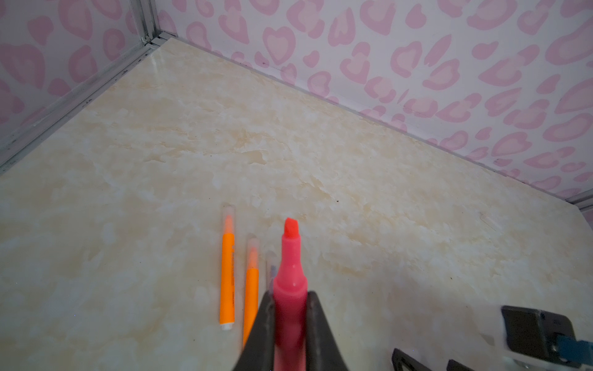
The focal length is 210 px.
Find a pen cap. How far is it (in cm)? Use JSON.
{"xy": [229, 209], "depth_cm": 29.5}
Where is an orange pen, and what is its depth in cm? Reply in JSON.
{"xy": [227, 272], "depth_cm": 24.2}
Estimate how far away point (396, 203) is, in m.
0.390
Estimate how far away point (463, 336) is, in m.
0.295
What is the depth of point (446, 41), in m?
0.394
